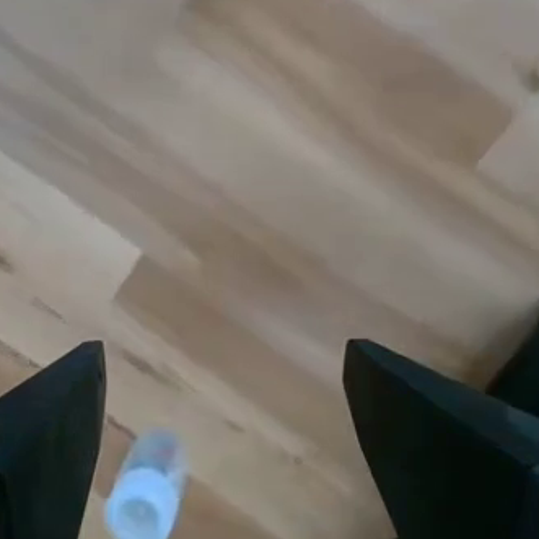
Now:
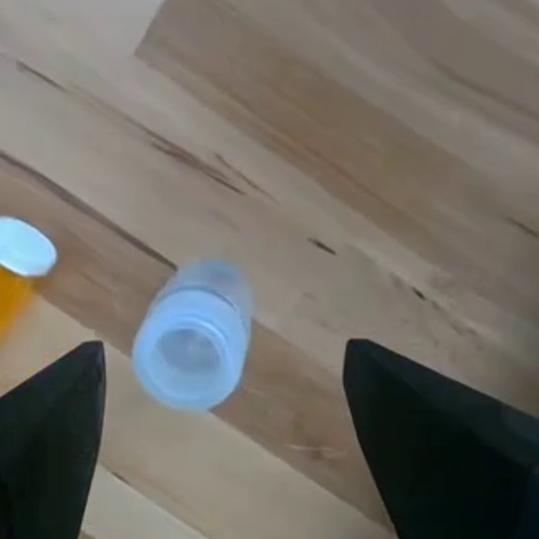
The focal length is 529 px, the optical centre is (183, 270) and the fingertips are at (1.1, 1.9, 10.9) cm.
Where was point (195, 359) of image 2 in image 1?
[143, 519]
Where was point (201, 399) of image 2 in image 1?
out of view
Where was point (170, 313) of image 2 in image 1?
[128, 487]
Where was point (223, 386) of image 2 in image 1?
[161, 536]
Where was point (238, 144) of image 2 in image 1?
[179, 360]
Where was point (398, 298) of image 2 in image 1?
[284, 463]
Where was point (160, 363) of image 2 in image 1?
[122, 520]
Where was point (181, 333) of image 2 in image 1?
[135, 502]
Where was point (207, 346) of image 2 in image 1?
[151, 511]
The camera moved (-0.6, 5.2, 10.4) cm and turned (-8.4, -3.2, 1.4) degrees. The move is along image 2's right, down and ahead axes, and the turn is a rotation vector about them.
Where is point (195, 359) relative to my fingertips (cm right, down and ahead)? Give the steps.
In image 1: (143, 519)
Lens distortion: small
Corrected for the turn = (143, 519) rotated by (8.4, 3.2, -1.4) degrees = (179, 430)
Shift in y = 430 - 359 = 71 px
Pixels from centre = 430 - 270 = 160 px
Depth = (focal length * move down - pixels from centre * move ahead) / shift = (529 * 5.2 - 160 * 10.4) / 71 = (2750.8 - 1664) / 71 = 1086.8 / 71 = 15.3 cm
Right of the camera = (x - centre x) * depth / focal length = (195 - 183) * 15.3 / 529 = 0.3 cm
Down from the camera = (y - centre y) * depth / focal length = (359 - 270) * 15.3 / 529 = 2.6 cm
From the fingertips = (right, down, depth) - fingertips = (0.3, 2.6, 15.3) - (1.1, 1.9, 10.9) = (-0.8, 0.7, 4.4) cm
Between the fingers? no
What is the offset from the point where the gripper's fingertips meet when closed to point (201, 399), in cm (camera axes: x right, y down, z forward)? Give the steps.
In image 1: out of view, so can't triangulate
Estimated depth: about 15.4 cm
Right of the camera = (x - centre x) * depth / focal length = (201 - 183) * 15.4 / 529 = 0.5 cm
Down from the camera = (y - centre y) * depth / focal length = (399 - 270) * 15.4 / 529 = 3.8 cm
From the fingertips = (right, down, depth) - fingertips = (0.5, 3.8, 15.4) - (1.1, 1.9, 10.9) = (-0.6, 1.9, 4.5) cm
Between the fingers? no
